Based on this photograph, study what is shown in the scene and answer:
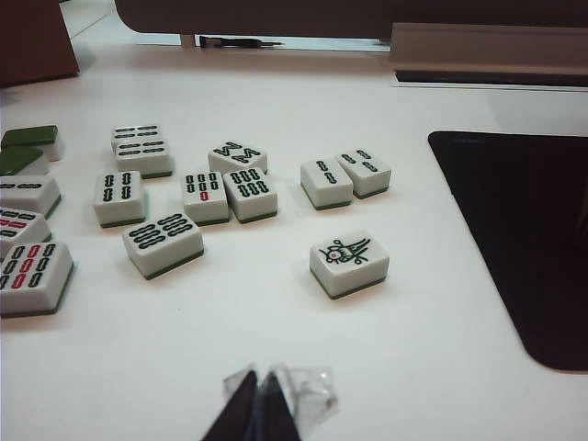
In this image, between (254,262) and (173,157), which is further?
(173,157)

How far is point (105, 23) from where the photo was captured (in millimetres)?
783

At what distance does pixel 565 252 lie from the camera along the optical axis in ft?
1.000

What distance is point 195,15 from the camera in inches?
25.61

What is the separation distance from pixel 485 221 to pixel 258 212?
0.588 feet

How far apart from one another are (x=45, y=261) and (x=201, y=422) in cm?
14.2

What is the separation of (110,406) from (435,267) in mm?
214

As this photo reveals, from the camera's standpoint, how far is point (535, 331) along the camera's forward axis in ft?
0.818

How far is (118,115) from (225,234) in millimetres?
254

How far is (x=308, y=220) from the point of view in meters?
0.330

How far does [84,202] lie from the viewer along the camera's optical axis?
1.121 ft

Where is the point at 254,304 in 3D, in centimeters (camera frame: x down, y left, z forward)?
(5.2, 3.0, 26.2)

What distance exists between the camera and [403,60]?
25.43 inches

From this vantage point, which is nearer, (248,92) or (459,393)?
(459,393)

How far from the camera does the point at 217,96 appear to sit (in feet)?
1.720

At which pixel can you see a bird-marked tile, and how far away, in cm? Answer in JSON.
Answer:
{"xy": [349, 263], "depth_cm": 26.2}

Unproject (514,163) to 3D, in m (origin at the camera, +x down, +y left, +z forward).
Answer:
(-0.055, -0.204, 0.404)

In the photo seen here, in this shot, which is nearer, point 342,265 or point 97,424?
point 97,424
